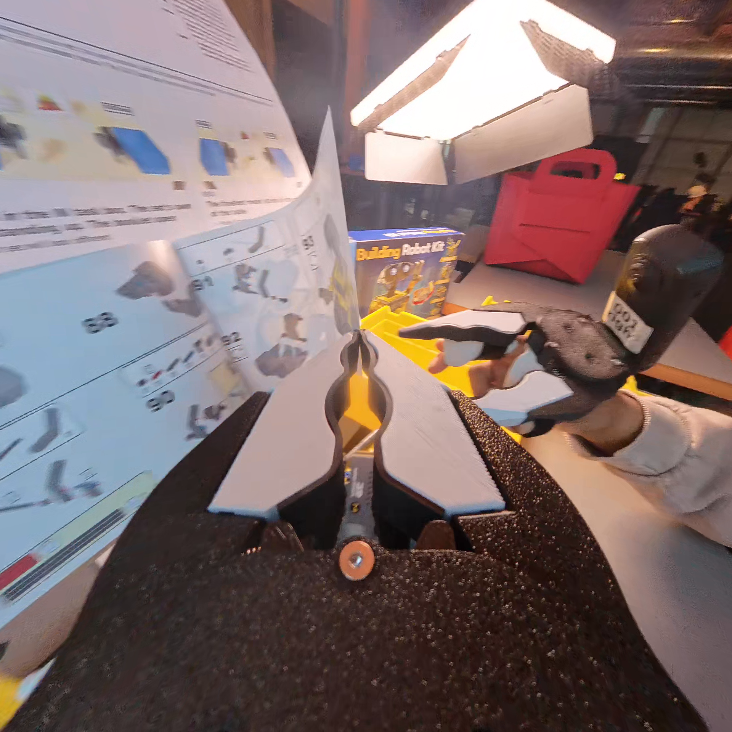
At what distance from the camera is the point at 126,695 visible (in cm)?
3.9

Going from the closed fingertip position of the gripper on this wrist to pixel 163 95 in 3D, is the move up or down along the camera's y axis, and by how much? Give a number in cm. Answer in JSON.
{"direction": "up", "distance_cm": 16.8}

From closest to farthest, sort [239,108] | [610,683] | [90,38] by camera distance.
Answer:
[610,683]
[90,38]
[239,108]

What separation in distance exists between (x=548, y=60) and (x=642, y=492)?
41.7cm

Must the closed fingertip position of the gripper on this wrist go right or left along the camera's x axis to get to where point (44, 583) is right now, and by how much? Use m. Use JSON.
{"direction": "left", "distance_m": 0.148}

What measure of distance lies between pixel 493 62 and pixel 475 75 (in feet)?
0.098

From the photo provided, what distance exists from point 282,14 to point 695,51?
5401 millimetres

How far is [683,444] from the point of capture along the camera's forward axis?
27.0 cm

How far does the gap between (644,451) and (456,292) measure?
0.579 m

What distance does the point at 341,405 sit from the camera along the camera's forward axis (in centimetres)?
10.3

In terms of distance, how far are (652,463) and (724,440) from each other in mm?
66

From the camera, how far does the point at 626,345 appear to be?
22.8 centimetres

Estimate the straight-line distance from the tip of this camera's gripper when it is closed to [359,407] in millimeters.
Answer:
300

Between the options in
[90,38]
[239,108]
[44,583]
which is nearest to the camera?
[44,583]

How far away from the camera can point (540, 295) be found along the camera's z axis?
2.767ft

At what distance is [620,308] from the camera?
0.726ft

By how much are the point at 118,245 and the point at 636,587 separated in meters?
0.538

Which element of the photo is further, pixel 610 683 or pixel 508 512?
pixel 508 512

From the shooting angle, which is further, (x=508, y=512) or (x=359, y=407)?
(x=359, y=407)

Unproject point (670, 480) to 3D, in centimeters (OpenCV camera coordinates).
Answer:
(28.3, 10.7, 28.5)

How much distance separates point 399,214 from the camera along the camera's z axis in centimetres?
58.3

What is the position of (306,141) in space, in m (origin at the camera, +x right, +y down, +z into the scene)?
(-0.440, -1.659, 2.267)

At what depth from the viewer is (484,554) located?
0.057m

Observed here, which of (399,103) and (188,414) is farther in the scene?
(399,103)

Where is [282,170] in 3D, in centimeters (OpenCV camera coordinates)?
(-7.9, -18.6, 29.2)

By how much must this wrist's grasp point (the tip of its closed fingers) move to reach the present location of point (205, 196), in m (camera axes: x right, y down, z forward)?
(-0.118, -0.111, 0.074)

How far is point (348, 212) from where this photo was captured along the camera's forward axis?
1.752ft
